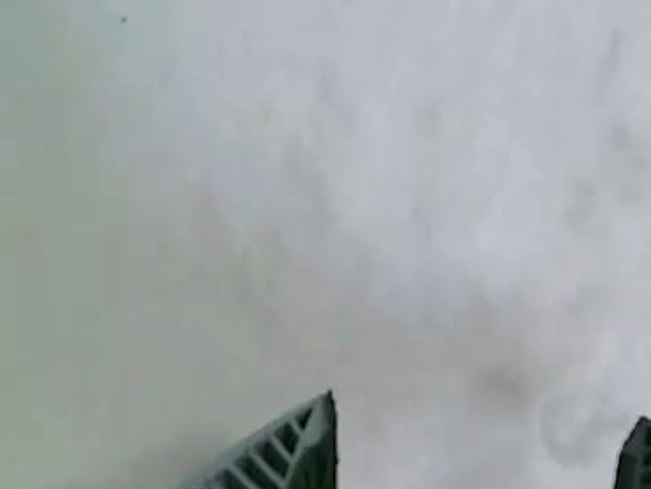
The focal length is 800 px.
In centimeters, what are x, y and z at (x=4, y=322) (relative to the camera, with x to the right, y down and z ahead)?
(-6.0, 1.5, 15.5)

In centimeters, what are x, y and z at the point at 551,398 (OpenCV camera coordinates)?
(4.0, 2.7, 13.8)

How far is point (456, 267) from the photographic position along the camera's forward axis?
14.1cm

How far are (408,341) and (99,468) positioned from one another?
6.3cm

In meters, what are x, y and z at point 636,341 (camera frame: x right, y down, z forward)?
(0.054, 0.017, 0.136)

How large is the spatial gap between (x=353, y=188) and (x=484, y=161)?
2.4 centimetres

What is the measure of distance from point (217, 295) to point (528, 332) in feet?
0.185

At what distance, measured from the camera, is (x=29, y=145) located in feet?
0.506

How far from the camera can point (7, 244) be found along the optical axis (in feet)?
0.508

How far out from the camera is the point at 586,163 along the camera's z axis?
138 millimetres

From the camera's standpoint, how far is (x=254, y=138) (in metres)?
0.148

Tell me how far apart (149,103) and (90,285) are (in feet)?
0.116

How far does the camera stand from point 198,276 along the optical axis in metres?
0.149

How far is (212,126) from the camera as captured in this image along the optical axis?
0.149 metres

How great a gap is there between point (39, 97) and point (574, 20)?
98 millimetres

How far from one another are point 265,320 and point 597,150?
6.6cm

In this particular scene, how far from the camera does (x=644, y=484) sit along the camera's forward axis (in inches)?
4.30

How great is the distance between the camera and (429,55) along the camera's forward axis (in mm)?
143
